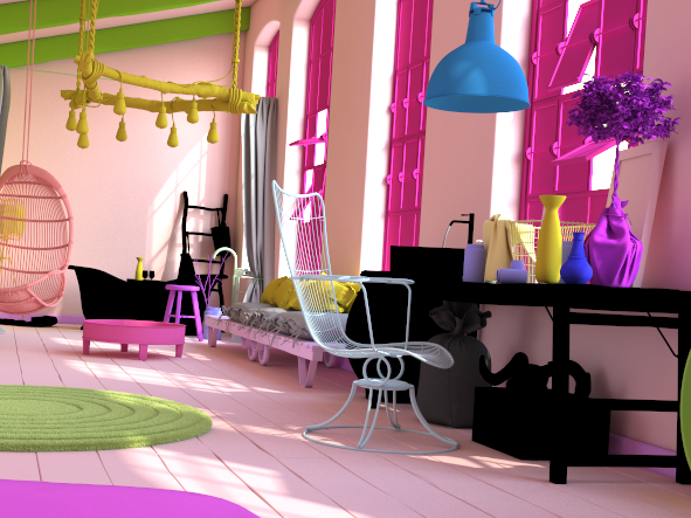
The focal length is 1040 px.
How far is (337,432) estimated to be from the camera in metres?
5.26

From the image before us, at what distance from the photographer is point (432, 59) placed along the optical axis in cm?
751

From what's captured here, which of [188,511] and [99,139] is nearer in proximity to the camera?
[188,511]

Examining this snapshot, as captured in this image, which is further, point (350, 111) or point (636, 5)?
point (350, 111)

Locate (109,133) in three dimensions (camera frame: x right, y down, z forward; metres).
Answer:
(-2.94, -1.56, 12.76)

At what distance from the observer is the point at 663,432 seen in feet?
15.6

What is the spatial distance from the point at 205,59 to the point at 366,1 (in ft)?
15.3

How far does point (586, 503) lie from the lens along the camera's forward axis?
3.92m

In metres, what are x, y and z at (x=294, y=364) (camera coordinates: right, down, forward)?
(-0.45, 0.92, 9.02)

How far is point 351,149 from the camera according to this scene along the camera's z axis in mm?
9075

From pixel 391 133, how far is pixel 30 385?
3838 mm

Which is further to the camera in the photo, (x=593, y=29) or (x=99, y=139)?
(x=99, y=139)

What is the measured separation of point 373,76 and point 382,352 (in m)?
4.34

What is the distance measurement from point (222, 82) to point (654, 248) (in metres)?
9.11

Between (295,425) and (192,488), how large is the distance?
5.75 ft

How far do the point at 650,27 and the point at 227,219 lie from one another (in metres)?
8.73

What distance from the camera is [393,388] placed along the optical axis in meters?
4.99

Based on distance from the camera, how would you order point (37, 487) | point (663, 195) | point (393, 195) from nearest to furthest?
point (37, 487) → point (663, 195) → point (393, 195)

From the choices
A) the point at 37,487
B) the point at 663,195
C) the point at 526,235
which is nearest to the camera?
the point at 37,487

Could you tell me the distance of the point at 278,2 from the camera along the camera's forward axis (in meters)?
11.8

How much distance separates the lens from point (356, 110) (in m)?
9.02

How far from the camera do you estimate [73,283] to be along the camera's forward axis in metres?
12.6

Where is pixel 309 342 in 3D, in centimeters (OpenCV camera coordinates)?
(-26, 60, 742)
